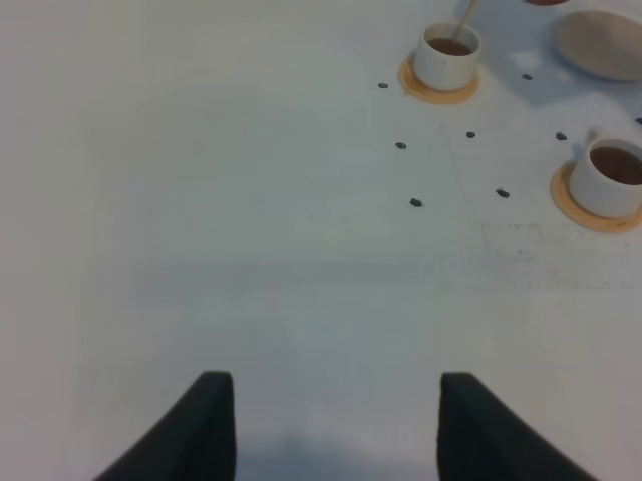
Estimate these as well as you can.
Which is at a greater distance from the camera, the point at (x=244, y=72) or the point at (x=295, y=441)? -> the point at (x=244, y=72)
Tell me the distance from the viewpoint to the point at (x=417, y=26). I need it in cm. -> 54.7 centimeters
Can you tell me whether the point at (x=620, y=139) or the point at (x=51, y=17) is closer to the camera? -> the point at (x=620, y=139)
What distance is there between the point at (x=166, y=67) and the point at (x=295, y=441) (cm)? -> 33.0 centimeters
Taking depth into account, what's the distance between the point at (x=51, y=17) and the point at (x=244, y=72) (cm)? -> 18.7 centimeters
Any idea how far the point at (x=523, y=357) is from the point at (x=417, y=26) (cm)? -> 33.3 centimeters
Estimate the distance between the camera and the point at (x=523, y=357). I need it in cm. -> 33.8 centimeters
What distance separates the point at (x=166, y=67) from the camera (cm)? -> 49.7 centimeters
